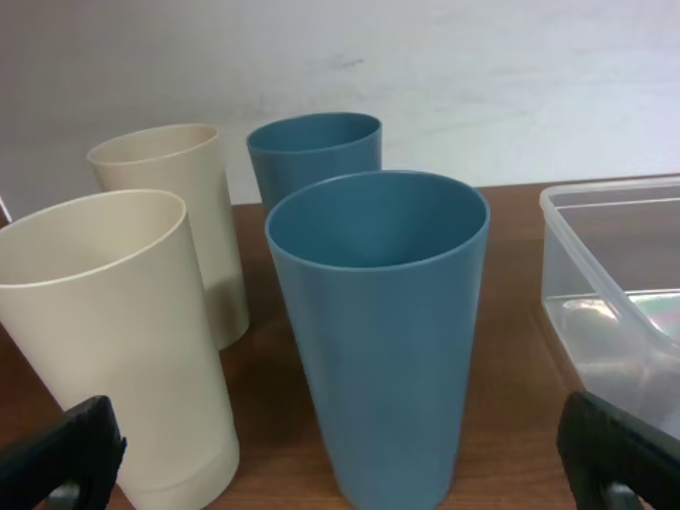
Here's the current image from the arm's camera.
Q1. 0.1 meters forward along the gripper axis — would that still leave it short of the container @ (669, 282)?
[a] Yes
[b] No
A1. a

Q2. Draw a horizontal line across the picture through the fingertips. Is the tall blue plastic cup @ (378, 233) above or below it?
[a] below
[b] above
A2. b

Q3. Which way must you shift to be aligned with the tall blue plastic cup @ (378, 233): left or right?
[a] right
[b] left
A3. a

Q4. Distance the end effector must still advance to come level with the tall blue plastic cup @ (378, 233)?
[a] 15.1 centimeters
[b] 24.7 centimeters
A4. a

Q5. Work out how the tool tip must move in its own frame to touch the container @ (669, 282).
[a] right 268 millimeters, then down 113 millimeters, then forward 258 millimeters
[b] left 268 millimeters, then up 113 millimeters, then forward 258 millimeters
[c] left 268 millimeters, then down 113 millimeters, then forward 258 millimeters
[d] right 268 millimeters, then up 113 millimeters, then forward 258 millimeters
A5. a

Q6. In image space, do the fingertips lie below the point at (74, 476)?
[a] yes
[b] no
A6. b

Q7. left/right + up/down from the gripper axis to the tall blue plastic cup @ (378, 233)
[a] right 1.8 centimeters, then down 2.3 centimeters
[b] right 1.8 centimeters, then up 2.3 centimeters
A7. a

